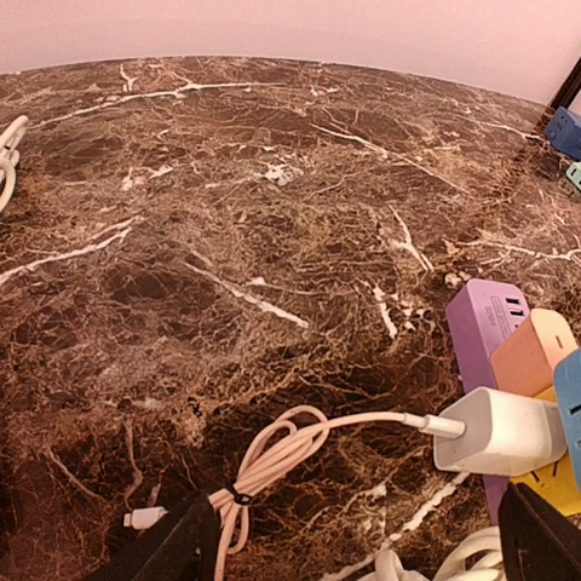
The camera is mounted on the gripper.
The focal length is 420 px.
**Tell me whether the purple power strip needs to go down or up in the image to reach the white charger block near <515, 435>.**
down

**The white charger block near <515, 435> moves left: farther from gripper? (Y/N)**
N

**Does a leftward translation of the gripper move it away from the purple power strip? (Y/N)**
Y

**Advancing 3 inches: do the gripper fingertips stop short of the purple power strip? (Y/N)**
Y

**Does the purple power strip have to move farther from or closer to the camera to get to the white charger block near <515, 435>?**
closer

